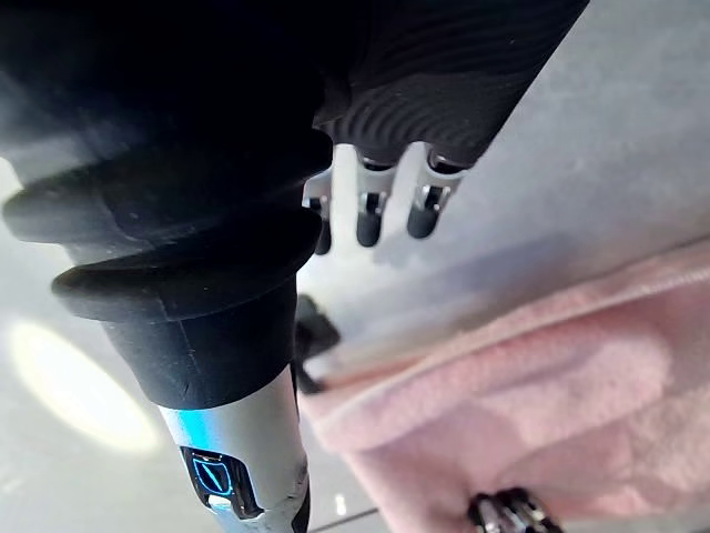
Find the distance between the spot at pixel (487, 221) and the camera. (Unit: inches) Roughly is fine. 11 in.
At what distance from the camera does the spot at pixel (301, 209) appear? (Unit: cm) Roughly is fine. 7 cm.
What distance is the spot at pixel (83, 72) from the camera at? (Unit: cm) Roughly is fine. 4 cm.
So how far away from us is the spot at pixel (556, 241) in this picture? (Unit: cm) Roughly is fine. 27 cm.
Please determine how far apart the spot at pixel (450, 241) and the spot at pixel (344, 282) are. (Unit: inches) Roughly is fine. 4 in.
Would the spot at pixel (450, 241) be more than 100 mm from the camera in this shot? Yes.
